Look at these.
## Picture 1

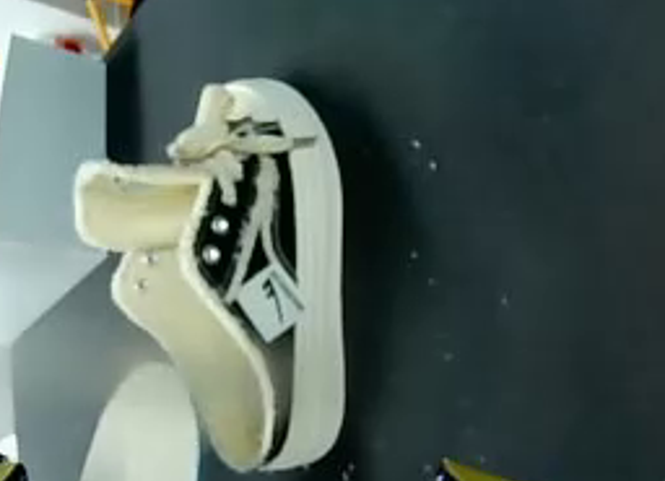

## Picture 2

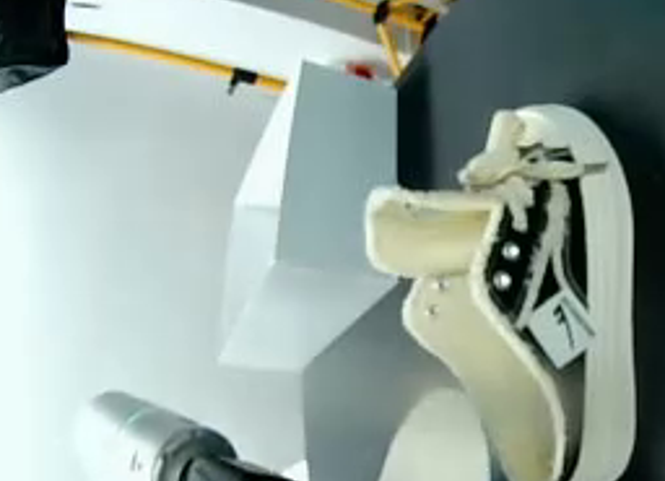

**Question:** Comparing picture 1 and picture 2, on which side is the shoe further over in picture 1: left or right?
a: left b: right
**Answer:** a

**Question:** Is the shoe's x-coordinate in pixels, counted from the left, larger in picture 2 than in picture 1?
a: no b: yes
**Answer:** b

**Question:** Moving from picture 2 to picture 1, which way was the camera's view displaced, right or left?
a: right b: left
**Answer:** a

